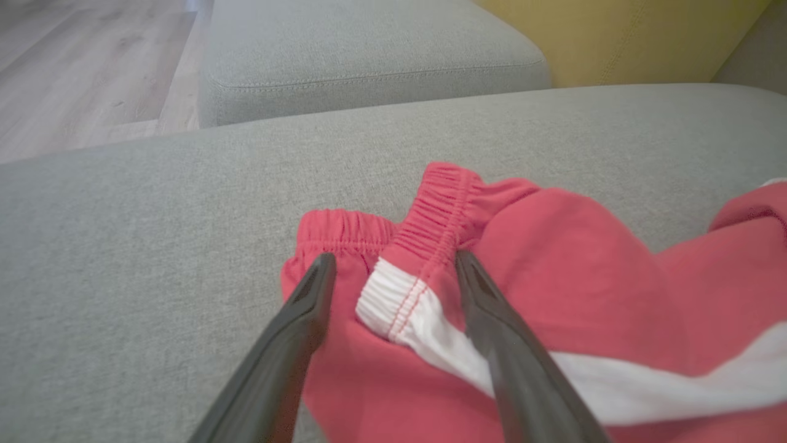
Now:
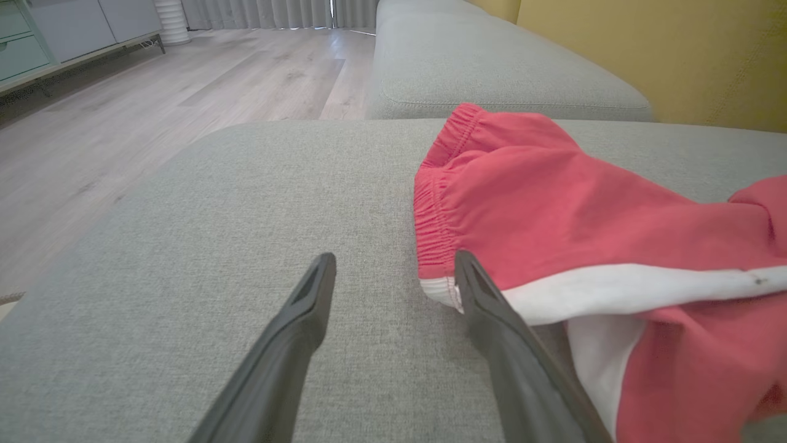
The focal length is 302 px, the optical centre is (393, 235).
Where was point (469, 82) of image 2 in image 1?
[327, 46]
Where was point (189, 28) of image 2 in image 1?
out of view
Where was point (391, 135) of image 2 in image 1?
[170, 187]
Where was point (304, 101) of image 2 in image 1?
[145, 75]
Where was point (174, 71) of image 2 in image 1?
out of view
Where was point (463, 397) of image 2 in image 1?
out of view
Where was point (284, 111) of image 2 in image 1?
[117, 93]
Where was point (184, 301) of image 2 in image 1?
out of view
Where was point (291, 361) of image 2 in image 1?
on the gripper
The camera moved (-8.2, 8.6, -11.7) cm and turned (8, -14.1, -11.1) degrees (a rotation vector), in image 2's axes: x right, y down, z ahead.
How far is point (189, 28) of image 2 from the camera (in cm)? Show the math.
Same point in image 1: out of view, so can't triangulate
Estimated depth ≈ 307.6 cm
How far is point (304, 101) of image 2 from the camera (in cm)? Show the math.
Same point in image 1: (145, 75)
Lens distortion: too large to triangulate
Estimated depth ≈ 148.0 cm
